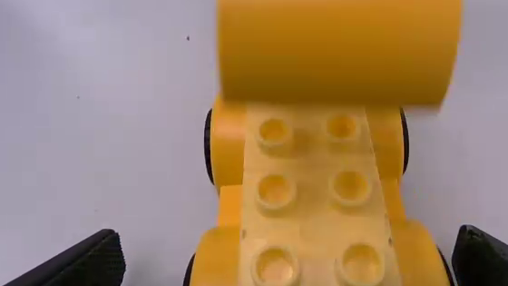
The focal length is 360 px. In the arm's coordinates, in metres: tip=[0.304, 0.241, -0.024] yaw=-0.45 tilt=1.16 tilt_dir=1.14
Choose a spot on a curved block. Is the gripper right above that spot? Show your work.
Curved block: pixel (337, 23)
Where the gripper would land: (286, 248)
Offset right in the picture ≈ 0.009 m
Offset up in the picture ≈ 0.006 m
Picture right, in the arm's axes = (cos(yaw), sin(yaw)) = (cos(-0.45), sin(-0.45)) = (0.900, -0.435)
Picture up, in the arm's axes = (-sin(yaw), cos(yaw)) = (0.435, 0.900)
Move = offset right × picture right + offset up × picture up = 0.009 × (0.900, -0.435) + 0.006 × (0.435, 0.900) = (0.011, 0.001) m
Target = tip + move = (0.304, 0.241) + (0.011, 0.001) = (0.315, 0.242) m
Length of the move = √(0.011² + 0.001²) = 0.011 m
Lined up (within 0.02 m)? 0.011 < 0.02, so yes
